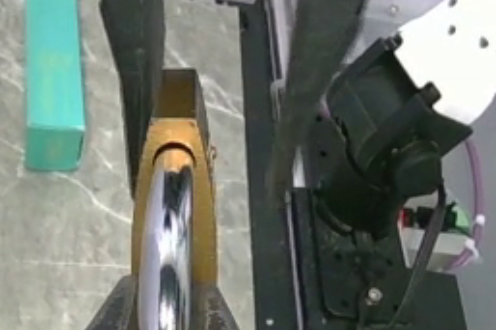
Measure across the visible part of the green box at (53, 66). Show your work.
Real size ≈ 4.1 cm
Edges: (26, 66), (82, 66)
Apparent size = 82 − 26 = 56 px
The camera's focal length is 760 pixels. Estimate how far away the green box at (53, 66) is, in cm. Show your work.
Depth = focal length × real size / apparent size = 760 × 4.1 / 56 = 55.6 cm
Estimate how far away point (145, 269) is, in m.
0.124
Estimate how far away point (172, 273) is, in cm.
12.1
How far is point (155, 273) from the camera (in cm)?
12.1
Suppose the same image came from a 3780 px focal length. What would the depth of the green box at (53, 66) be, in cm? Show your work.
Depth = focal length × real size / apparent size = 3780 × 4.1 / 56 = 276.7 cm
